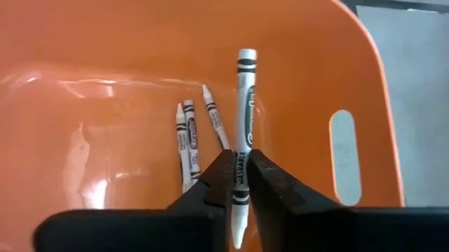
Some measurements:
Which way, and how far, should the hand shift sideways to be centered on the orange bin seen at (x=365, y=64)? right: 7.5 centimeters
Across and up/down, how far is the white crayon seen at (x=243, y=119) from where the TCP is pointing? left: 0.2 centimeters / up: 2.2 centimeters
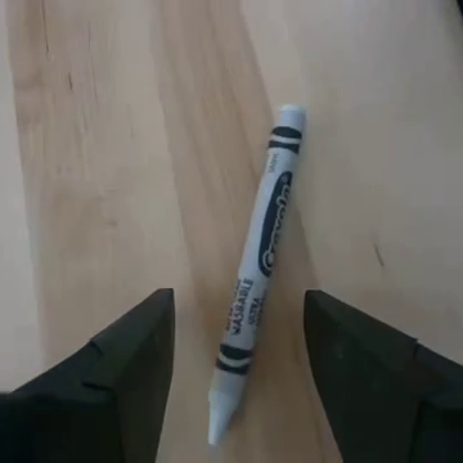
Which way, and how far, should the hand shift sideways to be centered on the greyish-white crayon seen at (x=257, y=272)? right: 0.4 centimeters
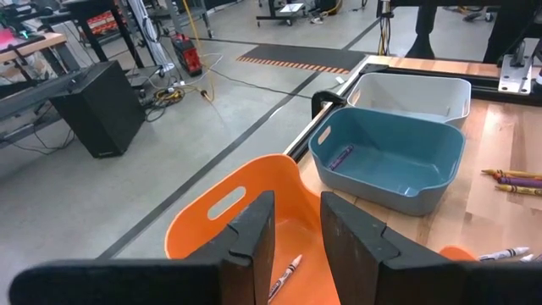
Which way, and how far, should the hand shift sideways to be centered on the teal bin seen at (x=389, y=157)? right: 19.6 centimeters
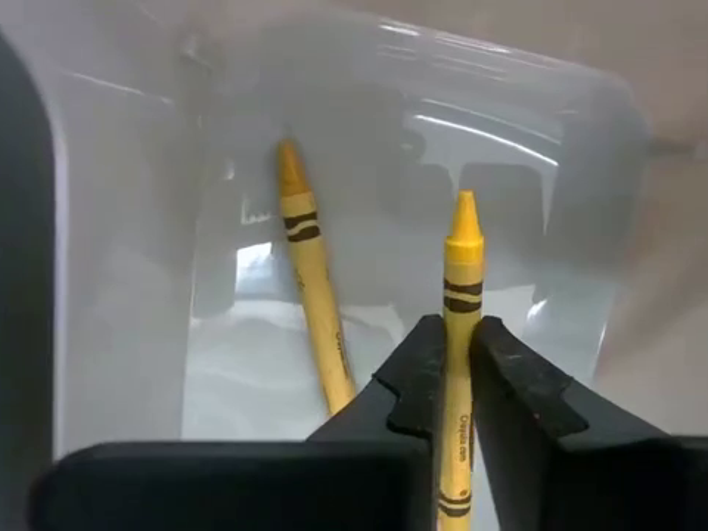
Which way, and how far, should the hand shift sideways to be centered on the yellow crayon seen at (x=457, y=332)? left: 0.3 centimeters
